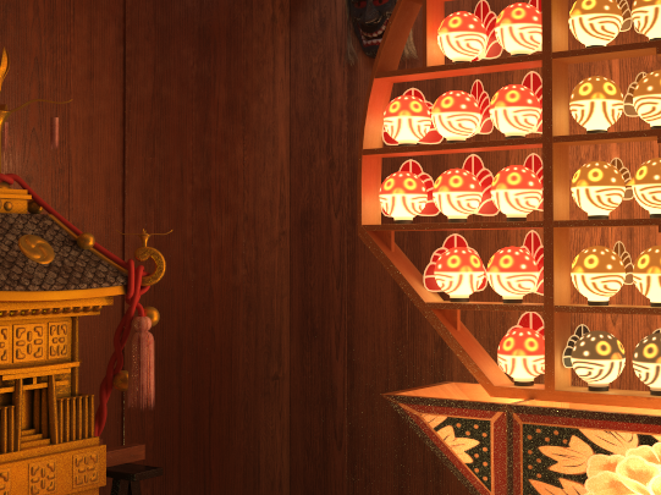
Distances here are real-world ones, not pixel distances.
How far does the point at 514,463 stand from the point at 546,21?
114 cm

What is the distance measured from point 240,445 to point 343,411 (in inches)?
15.3

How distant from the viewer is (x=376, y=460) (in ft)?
12.7

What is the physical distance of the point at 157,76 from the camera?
141 inches

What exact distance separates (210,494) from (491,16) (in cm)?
189

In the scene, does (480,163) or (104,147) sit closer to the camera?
(480,163)

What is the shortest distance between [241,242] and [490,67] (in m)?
1.33

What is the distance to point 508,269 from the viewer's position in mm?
2835

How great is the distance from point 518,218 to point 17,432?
1354 mm

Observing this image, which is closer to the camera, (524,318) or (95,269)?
(95,269)

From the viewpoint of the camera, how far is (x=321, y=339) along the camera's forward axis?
402 centimetres

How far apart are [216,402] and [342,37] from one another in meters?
1.39

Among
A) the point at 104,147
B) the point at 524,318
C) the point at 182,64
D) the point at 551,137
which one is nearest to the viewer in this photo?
the point at 551,137

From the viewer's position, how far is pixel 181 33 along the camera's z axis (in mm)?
3674

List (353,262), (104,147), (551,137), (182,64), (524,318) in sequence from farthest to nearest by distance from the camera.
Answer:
(353,262) → (182,64) → (104,147) → (524,318) → (551,137)

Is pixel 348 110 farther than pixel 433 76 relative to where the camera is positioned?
Yes

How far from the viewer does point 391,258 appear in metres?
3.09

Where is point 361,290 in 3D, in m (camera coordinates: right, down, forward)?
(0.11, 0.15, 3.92)

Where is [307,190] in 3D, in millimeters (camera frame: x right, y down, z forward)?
(-85, -216, 4071)

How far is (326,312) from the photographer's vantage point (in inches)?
158

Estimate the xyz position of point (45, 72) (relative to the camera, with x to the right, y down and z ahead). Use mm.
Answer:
(-831, -514, 3243)

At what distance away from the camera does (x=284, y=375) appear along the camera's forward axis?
13.4 ft

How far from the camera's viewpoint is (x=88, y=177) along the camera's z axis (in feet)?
11.0
